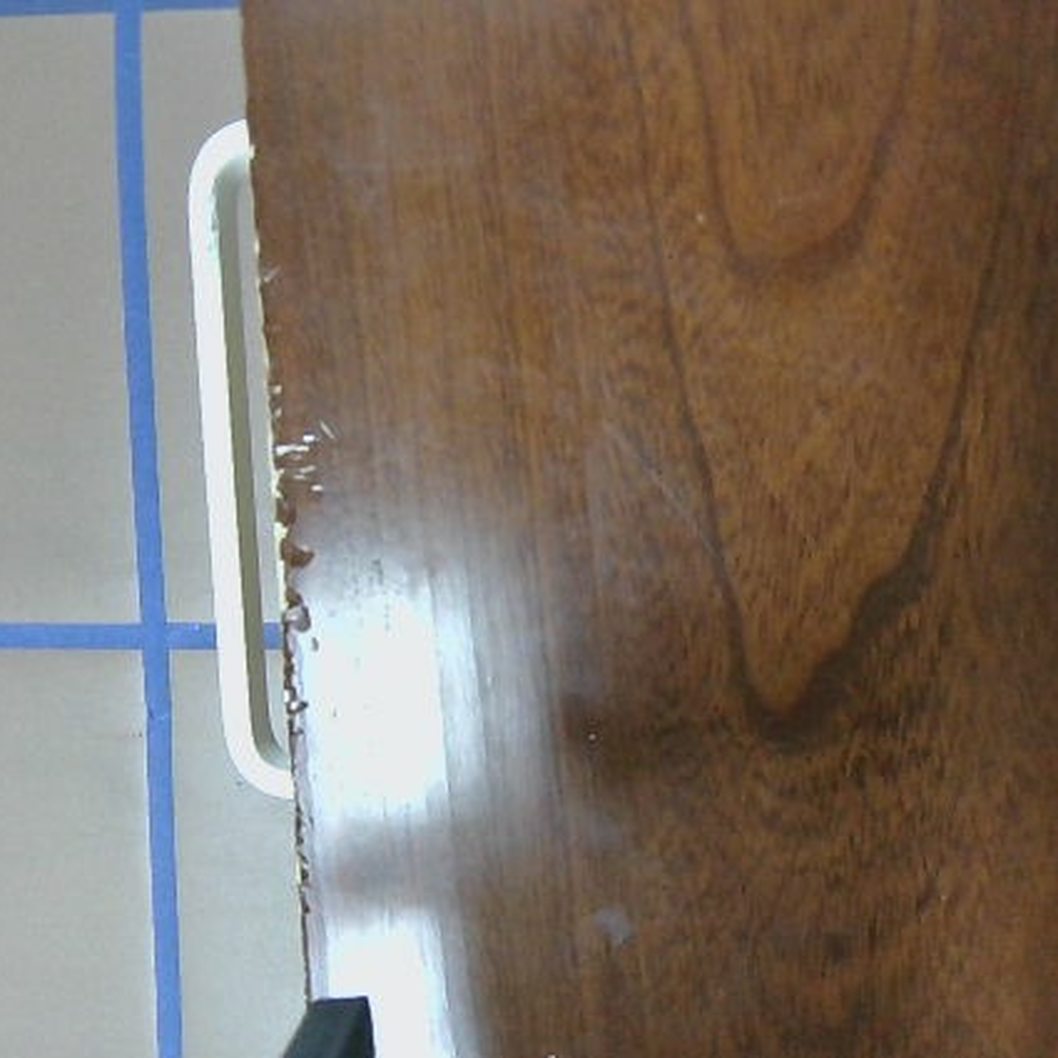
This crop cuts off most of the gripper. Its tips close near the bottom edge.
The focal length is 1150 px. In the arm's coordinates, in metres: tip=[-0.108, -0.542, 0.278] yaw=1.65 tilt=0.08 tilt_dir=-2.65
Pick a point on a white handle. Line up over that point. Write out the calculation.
White handle: pixel (225, 451)
Going straight down, the gripper lands at: (705, 872)
Error right in the picture ≈ -0.116 m
Error up in the picture ≈ 0.092 m
Picture right, in the arm's axes = (cos(yaw), sin(yaw)) = (cos(1.65), sin(1.65)) = (-0.079, 0.997)
Picture up, in the arm's axes = (-sin(yaw), cos(yaw)) = (-0.997, -0.079)
Move = error right * picture right + error up * picture up = -0.116 * (-0.079, 0.997) + 0.092 * (-0.997, -0.079) = (-0.083, -0.123) m
Target = tip + move = (-0.108, -0.542) + (-0.083, -0.123) = (-0.191, -0.665) m
Length of the move = sqrt((-0.083)^2 + (-0.123)^2) = 0.148 m
Already lined up (within 0.02 m)? 0.148 >= 0.02, so no
